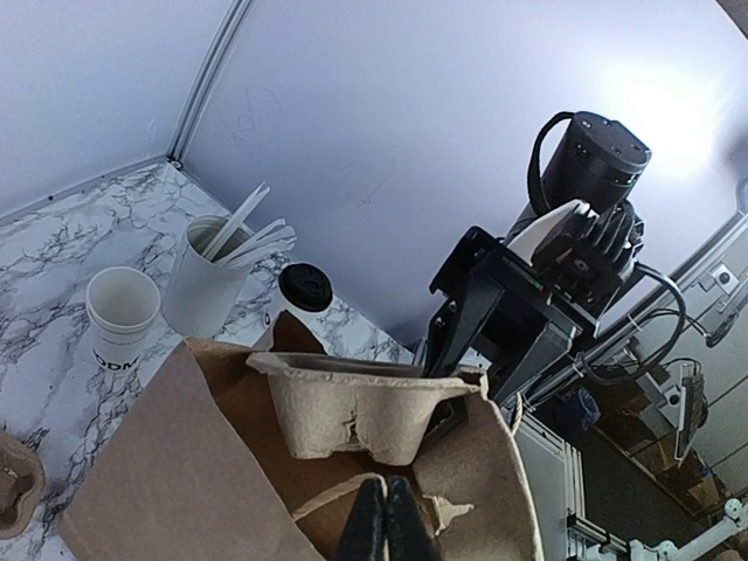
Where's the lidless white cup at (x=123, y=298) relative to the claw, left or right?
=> Left.
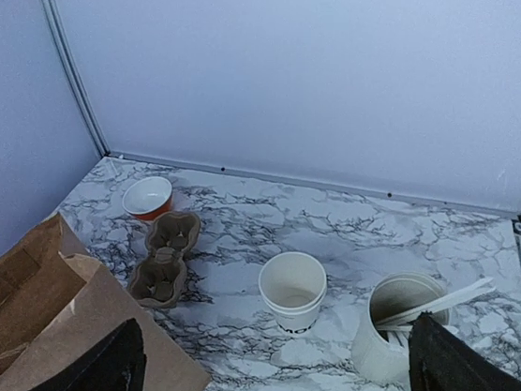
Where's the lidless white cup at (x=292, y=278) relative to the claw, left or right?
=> Right.
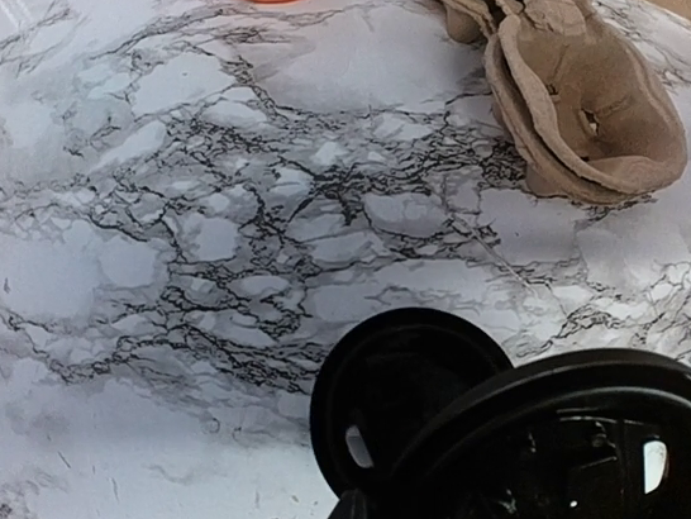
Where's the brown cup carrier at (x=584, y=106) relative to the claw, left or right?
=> Right.
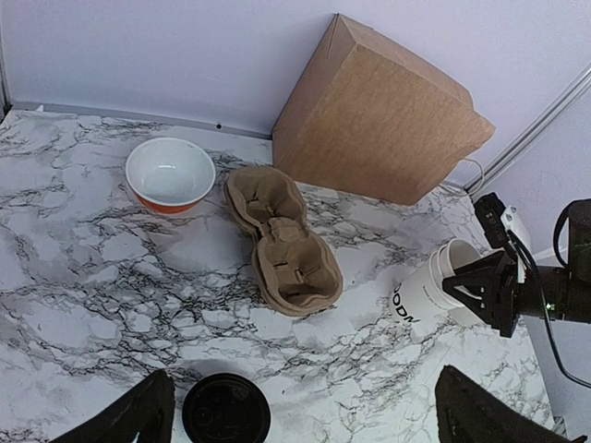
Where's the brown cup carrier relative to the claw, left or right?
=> Left.
